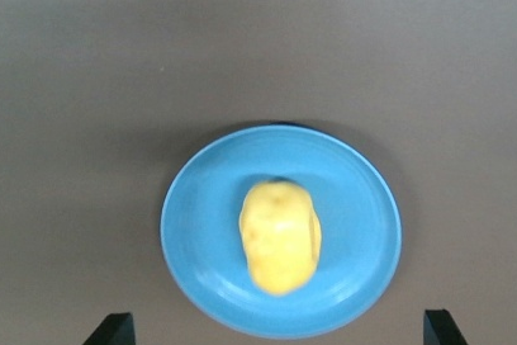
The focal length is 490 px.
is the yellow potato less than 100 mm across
Yes
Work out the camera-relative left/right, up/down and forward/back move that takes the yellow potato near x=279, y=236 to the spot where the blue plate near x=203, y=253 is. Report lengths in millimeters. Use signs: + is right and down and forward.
(-72, 26, 58)
